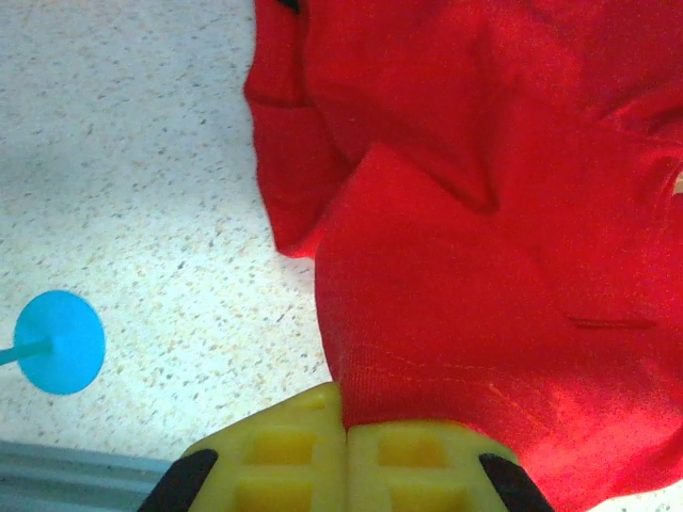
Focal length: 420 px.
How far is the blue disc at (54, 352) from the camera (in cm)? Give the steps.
Real size ≈ 7.5 cm
Edge pixels: (35, 387), (83, 300)
Size in pixels = √((83 - 35)² + (387 - 300)²) = 99 px
Distance from the camera = focal length · real size / size in pixels = 420 · 7.5 / 99 = 31.8 cm
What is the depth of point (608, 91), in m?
0.23
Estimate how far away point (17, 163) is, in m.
0.30
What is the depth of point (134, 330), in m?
0.29
